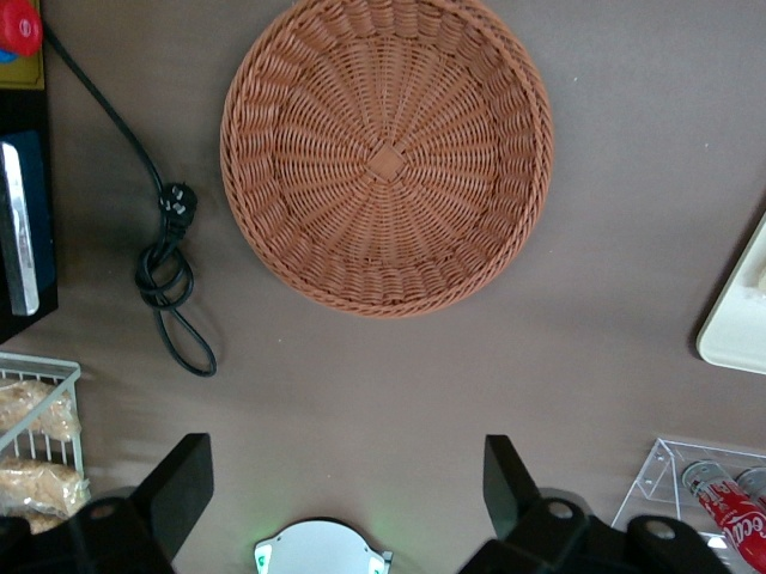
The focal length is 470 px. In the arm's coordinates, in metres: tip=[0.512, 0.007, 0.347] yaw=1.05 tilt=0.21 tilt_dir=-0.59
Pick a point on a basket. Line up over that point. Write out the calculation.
Basket: at (387, 130)
Going straight down, the gripper lands at: (376, 225)
Gap right in the picture ≈ 0.012 m
Gap up in the picture ≈ 0.092 m
Picture right, in the arm's axes = (cos(yaw), sin(yaw)) = (cos(1.05), sin(1.05)) = (0.498, 0.867)
Picture up, in the arm's axes = (-sin(yaw), cos(yaw)) = (-0.867, 0.498)
Move = gap right × picture right + gap up × picture up = 0.012 × (0.498, 0.867) + 0.092 × (-0.867, 0.498) = (-0.074, 0.056) m
Goal = tip + move = (0.512, 0.007) + (-0.074, 0.056) = (0.438, 0.063) m
Distance to move = √((-0.074)² + 0.056²) = 0.093 m
Lined up before the move (within 0.02 m)? 0.093 ≥ 0.02, so no
